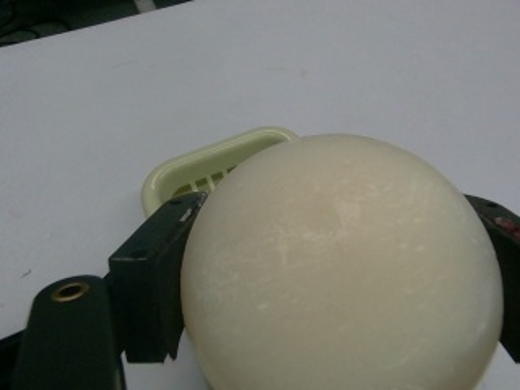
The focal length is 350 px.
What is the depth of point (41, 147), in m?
0.214
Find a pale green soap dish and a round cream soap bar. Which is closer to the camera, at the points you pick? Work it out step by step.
Pale green soap dish: at (190, 173), depth ≈ 17.6 cm
Round cream soap bar: at (342, 291), depth ≈ 6.3 cm
Depths: 6.3 < 17.6
Closer: round cream soap bar
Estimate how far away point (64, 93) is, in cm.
23.8
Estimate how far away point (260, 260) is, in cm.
6.7
